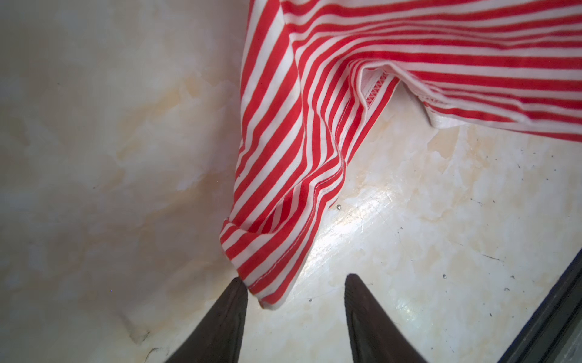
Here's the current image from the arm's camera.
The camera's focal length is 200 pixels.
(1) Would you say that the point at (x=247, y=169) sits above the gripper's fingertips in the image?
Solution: yes
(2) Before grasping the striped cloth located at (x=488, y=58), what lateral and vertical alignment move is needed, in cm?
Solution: 9.4 to the right and 9.1 up
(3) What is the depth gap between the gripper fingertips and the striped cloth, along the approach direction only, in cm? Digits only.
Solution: 4.6
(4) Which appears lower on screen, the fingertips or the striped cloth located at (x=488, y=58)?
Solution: the fingertips
